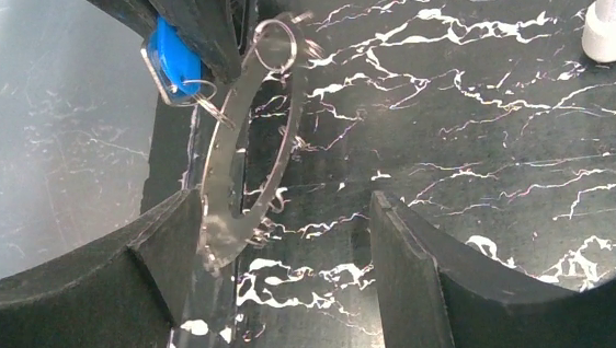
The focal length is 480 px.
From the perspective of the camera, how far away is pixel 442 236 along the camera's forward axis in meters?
0.102

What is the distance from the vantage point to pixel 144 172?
510 millimetres

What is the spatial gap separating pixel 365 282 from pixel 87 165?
14.18 inches

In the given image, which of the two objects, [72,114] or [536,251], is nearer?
[536,251]

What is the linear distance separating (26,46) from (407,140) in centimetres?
59.9

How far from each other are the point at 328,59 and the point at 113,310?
15.96 inches

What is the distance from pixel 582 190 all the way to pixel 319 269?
20.6cm

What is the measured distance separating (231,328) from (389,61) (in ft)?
0.903

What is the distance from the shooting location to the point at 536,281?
0.080 metres

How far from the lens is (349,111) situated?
17.05 inches

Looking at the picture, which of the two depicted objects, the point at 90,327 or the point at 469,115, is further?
the point at 469,115

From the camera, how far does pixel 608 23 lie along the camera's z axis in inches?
12.23

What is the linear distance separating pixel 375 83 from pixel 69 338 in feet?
1.283

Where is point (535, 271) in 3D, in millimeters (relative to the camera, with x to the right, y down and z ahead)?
(158, 68, 334)

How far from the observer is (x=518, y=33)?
390 millimetres

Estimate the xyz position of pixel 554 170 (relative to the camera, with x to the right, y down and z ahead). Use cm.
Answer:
(18.1, -0.3, 34.8)

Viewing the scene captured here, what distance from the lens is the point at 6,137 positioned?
0.634 metres

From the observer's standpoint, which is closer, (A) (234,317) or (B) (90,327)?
(B) (90,327)

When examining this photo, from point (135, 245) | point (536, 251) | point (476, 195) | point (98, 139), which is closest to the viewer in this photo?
point (135, 245)

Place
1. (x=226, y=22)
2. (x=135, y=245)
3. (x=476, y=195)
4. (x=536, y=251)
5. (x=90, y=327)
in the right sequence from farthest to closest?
(x=476, y=195) > (x=536, y=251) > (x=226, y=22) > (x=135, y=245) > (x=90, y=327)

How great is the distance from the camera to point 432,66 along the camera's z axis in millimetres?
414

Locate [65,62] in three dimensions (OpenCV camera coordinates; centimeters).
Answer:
(-33.0, -15.1, 63.4)

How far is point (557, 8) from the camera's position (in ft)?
1.260
